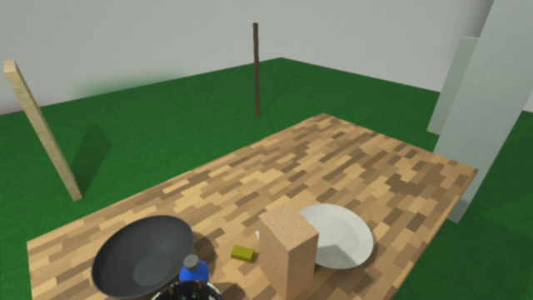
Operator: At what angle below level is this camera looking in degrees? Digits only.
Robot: 32
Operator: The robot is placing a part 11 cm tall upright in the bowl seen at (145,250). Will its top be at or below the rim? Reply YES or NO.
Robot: NO.
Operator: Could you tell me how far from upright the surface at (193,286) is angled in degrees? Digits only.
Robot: 1
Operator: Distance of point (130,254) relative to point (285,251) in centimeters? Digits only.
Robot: 45
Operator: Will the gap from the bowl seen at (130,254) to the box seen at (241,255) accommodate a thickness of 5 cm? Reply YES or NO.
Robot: YES.
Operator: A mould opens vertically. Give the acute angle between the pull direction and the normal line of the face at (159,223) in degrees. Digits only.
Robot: 56
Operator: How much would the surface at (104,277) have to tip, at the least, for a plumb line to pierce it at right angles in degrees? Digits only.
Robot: 51
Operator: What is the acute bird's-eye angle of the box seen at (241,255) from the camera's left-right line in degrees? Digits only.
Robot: 16
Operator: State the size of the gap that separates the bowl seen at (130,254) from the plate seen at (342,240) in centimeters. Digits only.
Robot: 27
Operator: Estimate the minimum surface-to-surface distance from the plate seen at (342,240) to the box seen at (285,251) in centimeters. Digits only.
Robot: 3
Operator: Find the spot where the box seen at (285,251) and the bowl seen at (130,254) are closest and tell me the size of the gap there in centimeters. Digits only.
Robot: 16
